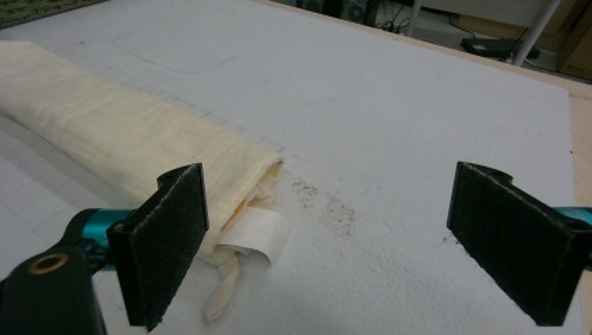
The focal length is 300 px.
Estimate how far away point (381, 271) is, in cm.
16.6
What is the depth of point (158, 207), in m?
0.07
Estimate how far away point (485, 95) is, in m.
0.30
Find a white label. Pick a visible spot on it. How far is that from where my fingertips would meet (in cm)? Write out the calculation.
Where the fingertips would meet: at (319, 184), depth ≈ 11.2 cm
White label: at (254, 233), depth ≈ 16.8 cm
Forward = object depth - fingertip depth = 16.8 - 11.2 = 5.6 cm
Right of the fingertips ≈ -3.1 cm
Down from the fingertips ≈ 3.0 cm
Straight-line distance = √(forward² + right² + down²) = √(5.6² + (-3.1)² + 3.0²) = 7.1 cm
